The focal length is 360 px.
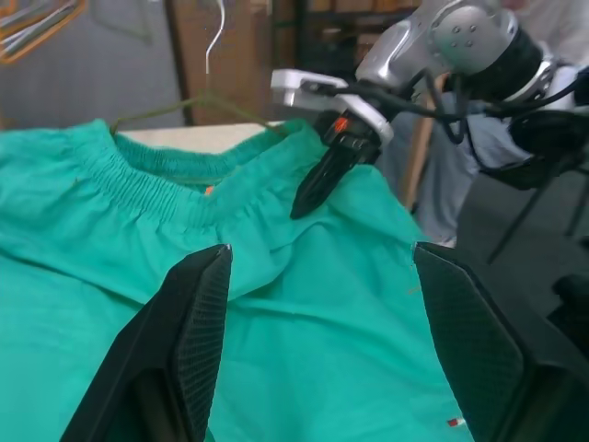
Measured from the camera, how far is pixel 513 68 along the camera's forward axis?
0.974ft

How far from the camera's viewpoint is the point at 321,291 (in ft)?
0.891

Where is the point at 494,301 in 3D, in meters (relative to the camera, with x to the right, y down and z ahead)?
(0.038, 0.015, 0.068)

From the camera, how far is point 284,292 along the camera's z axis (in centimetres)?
27.4

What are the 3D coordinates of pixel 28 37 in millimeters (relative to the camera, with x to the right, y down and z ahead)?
(-340, -239, 457)

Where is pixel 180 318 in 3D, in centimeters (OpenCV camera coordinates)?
(-2.1, 1.7, 6.6)

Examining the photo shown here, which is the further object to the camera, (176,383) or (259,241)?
(259,241)

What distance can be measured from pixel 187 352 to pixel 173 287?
1.5 cm

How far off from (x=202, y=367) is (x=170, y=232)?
218 millimetres

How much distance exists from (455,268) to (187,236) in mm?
232

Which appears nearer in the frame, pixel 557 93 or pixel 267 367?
pixel 267 367

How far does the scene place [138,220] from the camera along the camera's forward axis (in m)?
0.271

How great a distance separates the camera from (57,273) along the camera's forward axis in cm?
24.5

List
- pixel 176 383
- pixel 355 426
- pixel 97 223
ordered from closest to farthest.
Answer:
pixel 176 383 → pixel 355 426 → pixel 97 223

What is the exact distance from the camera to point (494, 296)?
69 mm

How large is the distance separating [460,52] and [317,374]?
0.880 ft

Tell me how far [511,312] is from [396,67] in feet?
0.904

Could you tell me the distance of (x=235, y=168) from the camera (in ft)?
1.143

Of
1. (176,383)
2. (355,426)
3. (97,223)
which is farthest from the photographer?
(97,223)

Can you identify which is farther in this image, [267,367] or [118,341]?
[267,367]

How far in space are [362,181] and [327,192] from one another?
36 millimetres

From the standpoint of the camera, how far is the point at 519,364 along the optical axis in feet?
0.192

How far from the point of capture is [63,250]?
24.9 cm
